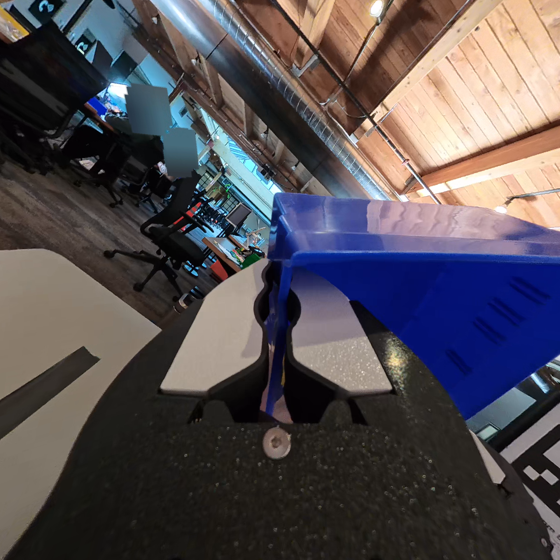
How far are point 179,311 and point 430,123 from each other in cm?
361.4

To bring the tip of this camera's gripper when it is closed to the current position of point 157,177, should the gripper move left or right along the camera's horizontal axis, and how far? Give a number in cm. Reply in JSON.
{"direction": "left", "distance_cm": 198.7}

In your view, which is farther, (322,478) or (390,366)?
(390,366)

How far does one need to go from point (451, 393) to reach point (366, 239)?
9.61 inches

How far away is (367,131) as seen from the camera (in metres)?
3.352

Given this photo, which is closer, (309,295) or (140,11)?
(309,295)

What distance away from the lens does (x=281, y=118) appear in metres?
3.687

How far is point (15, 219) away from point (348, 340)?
7.086 ft

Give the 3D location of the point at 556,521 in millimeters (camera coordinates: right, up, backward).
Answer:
(538, -470, -457)

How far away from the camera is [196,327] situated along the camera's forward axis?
0.270 ft

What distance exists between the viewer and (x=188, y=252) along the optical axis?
1934 millimetres

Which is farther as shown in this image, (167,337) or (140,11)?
(140,11)

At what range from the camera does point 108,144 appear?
2.755 metres

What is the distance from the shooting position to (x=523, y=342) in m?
0.192

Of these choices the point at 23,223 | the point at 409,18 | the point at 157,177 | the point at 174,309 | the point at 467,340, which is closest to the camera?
the point at 467,340

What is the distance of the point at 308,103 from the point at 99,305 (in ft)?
12.342

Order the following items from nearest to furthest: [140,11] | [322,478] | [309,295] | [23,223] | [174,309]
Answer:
[322,478]
[309,295]
[174,309]
[23,223]
[140,11]

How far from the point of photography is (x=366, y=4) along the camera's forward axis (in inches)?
95.03

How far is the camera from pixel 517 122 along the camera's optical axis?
2276 millimetres

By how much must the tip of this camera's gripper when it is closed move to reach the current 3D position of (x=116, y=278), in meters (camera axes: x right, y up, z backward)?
(-1.211, 0.005, -1.595)

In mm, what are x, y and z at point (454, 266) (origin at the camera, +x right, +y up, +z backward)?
(160, 12, -216)

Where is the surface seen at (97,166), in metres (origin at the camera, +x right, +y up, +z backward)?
(-2.293, 1.428, -2.953)

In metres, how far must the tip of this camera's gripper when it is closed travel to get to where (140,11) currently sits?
7.761

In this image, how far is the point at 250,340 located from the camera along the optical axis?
78 mm

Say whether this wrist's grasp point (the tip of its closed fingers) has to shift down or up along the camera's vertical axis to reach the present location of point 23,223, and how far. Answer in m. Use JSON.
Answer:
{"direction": "up", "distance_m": 0.343}

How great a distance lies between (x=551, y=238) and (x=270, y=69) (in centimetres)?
404.1

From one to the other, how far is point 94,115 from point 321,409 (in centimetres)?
325.1
